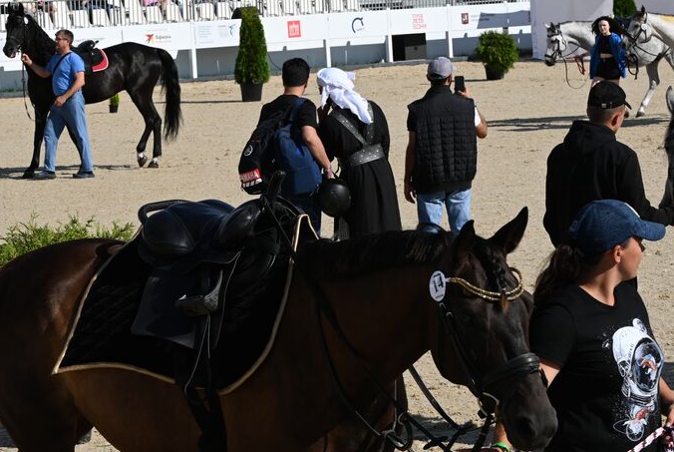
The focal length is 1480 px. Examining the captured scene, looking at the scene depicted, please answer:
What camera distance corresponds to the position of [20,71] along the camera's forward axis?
97.2 feet

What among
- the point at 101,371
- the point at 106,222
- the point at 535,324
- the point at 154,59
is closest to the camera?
the point at 535,324

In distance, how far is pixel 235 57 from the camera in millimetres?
32390

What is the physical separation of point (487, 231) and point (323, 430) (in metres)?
8.61

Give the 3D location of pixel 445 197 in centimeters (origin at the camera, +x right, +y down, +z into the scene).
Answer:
(68, -18, 933)

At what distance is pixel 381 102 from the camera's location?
2518cm

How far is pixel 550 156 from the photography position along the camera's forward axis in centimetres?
782

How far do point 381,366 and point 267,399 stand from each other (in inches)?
15.9

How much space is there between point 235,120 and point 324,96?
15355 millimetres

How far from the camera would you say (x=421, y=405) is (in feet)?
28.5

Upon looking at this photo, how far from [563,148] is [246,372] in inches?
143

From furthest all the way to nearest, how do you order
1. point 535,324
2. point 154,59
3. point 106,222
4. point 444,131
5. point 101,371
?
1. point 154,59
2. point 106,222
3. point 444,131
4. point 101,371
5. point 535,324

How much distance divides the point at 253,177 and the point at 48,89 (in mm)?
10875

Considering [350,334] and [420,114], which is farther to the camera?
[420,114]

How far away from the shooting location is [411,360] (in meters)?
4.42

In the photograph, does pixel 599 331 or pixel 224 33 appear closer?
pixel 599 331

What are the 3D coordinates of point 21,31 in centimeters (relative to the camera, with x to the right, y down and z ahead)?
(-413, -254, 1942)

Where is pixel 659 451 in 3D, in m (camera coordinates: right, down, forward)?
(0.94, 0.66, 4.31)

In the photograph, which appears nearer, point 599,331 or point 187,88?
point 599,331

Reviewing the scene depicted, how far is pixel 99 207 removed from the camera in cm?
1581

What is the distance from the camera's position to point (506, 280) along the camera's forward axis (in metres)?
4.04

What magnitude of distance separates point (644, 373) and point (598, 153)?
3529 mm

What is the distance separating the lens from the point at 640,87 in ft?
90.6
